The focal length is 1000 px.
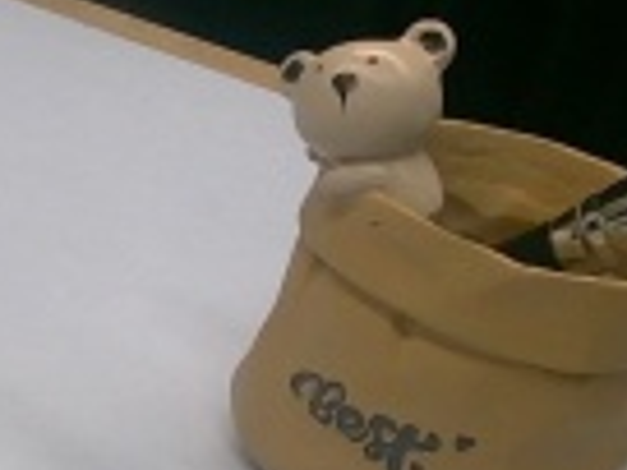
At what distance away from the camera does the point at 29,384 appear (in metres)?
0.249

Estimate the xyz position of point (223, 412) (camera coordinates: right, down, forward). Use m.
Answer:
(-0.023, 0.045, 0.258)

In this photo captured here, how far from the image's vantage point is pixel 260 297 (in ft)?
1.039

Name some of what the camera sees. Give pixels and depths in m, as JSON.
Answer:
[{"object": "tan pouch-shaped holder", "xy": [444, 393], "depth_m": 0.197}]

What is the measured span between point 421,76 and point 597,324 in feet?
0.177

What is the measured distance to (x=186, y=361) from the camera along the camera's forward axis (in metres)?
0.275

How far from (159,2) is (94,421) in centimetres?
149.5

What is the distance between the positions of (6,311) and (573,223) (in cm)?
15.4

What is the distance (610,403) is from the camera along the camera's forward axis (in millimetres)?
197

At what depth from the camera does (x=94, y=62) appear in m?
0.508

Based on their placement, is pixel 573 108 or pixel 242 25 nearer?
pixel 242 25

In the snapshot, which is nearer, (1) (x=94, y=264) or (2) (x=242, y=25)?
(1) (x=94, y=264)

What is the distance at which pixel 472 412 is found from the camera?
19.6 cm

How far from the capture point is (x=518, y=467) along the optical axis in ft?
0.654

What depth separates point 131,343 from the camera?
0.277m

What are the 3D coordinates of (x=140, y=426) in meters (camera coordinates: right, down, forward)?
(-0.043, 0.047, 0.245)

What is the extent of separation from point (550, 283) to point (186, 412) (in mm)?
107
